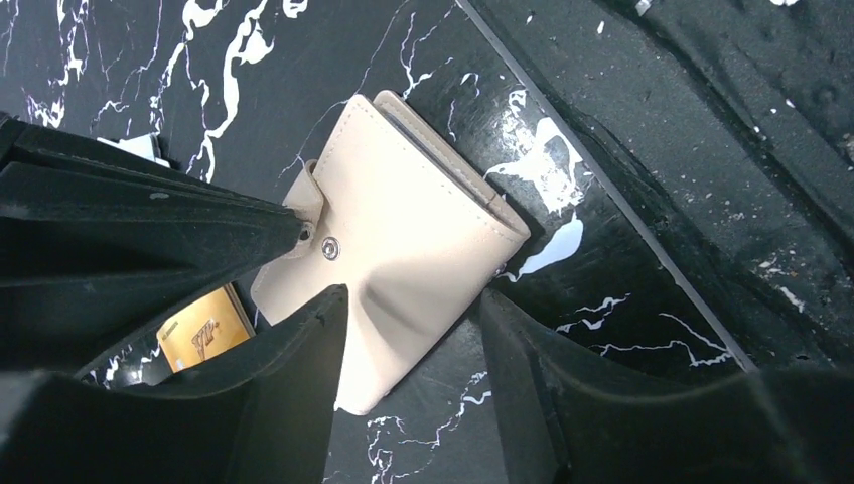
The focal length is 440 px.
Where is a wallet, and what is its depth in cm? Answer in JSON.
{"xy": [413, 232], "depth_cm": 14.5}
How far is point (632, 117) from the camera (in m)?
0.133
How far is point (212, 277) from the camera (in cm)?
14.4
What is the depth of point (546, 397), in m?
0.079
